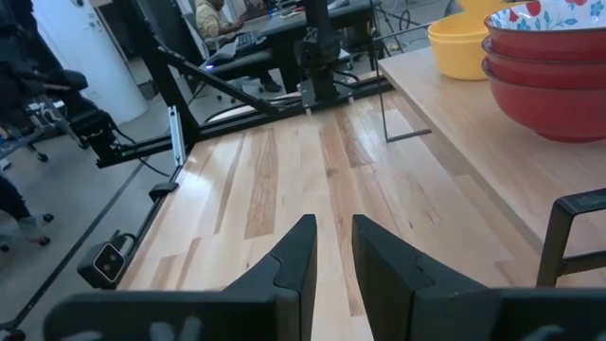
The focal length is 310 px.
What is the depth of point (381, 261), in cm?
7.5
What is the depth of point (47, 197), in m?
2.824
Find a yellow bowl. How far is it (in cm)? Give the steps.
Pixel: (459, 55)
Opposite edges: (456, 78), (458, 40)
Size in the image = √((458 − 456)² + (78 − 40)²) = 38 px
True size ≈ 4.3 cm
Depth = focal length × true size ÷ size in the image = 310 × 4.3 ÷ 38 = 35.1 cm
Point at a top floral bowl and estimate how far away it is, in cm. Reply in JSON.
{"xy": [561, 32], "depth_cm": 16.1}
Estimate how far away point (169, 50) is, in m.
0.697
